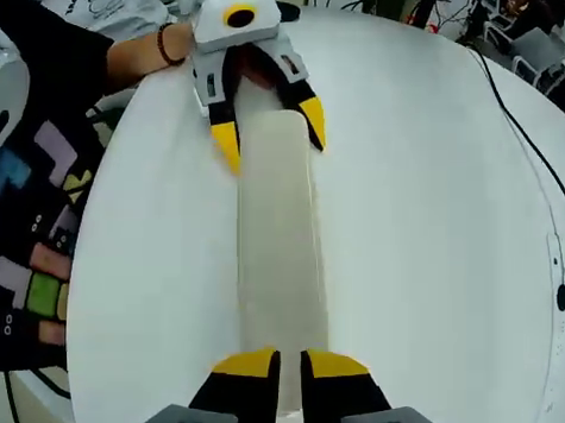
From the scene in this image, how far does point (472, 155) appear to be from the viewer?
235 mm

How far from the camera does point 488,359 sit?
14.8 cm

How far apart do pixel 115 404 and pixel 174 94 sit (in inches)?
13.59

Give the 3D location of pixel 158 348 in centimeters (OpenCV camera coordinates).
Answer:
(-10.2, 10.8, 16.3)

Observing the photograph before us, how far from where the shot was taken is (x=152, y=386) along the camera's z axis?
15.0cm

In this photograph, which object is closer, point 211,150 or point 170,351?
point 170,351

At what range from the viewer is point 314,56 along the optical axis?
293 millimetres

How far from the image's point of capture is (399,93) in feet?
0.878

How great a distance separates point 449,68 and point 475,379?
0.452 m

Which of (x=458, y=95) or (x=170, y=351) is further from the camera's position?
(x=458, y=95)

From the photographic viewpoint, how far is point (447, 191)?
0.214m

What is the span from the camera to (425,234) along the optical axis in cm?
19.7

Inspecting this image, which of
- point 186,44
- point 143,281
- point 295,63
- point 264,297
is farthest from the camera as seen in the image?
point 186,44

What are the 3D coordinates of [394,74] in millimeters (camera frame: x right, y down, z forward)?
(150, -194, 284)

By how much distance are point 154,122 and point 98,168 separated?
0.281 feet

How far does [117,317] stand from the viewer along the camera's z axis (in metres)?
0.172

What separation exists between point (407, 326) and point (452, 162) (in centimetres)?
18.4

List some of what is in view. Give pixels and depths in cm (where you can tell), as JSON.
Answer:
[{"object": "table", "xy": [426, 250], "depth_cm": 19.2}, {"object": "black cable", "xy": [558, 180]}]
